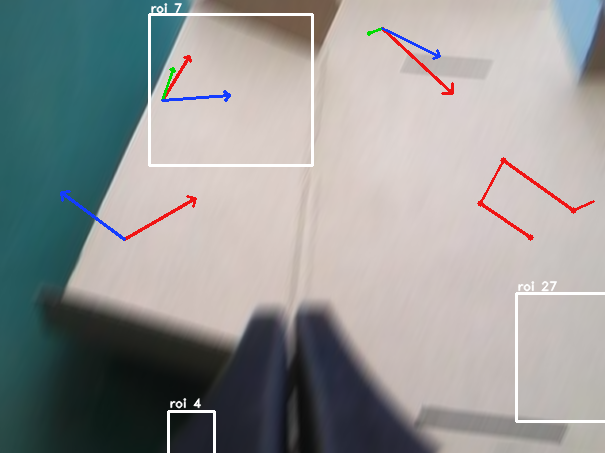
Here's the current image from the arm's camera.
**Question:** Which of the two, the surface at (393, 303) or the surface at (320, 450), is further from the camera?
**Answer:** The surface at (393, 303).

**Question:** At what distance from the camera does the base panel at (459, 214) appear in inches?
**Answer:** 15.3 in.

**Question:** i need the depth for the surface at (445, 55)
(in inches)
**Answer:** 20.2 in.

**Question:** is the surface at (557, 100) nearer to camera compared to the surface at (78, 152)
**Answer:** No.

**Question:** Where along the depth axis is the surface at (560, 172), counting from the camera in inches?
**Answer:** 16.5 in.

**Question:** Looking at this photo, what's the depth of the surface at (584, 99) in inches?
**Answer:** 18.8 in.

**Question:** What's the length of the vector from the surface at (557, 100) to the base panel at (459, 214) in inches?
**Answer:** 5.7 in.

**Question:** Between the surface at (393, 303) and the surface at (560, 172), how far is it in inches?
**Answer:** 6.0 in.

